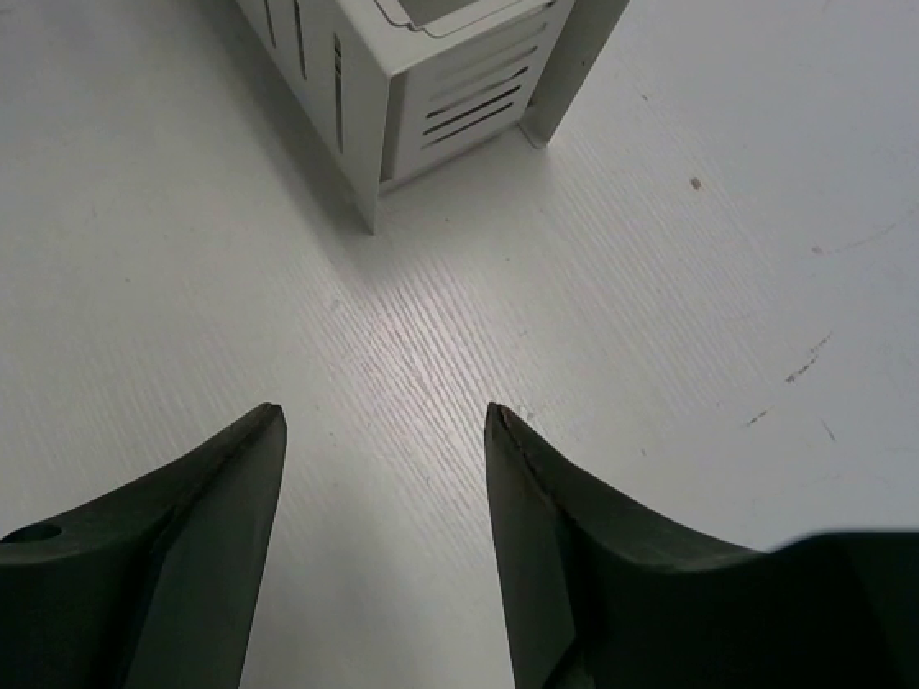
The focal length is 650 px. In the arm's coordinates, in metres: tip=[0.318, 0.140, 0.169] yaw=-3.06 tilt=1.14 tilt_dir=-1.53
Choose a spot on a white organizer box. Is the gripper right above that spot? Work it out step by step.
White organizer box: at (324, 7)
Spot straight below the gripper: (365, 466)
Gap right in the image ≈ -0.021 m
Gap up in the image ≈ 0.145 m
Image right, in the arm's axes = (cos(yaw), sin(yaw)) = (cos(-3.06), sin(-3.06)) = (-0.997, -0.082)
Image up, in the arm's axes = (-sin(yaw), cos(yaw)) = (0.082, -0.997)
Move = gap right × image right + gap up × image up = -0.021 × (-0.997, -0.082) + 0.145 × (0.082, -0.997) = (0.033, -0.143) m
Goal = tip + move = (0.318, 0.140) + (0.033, -0.143) = (0.351, -0.003) m
Length of the move = √(0.033² + (-0.143)²) = 0.147 m
Lined up (within 0.02 m)? 0.147 ≥ 0.02, so no
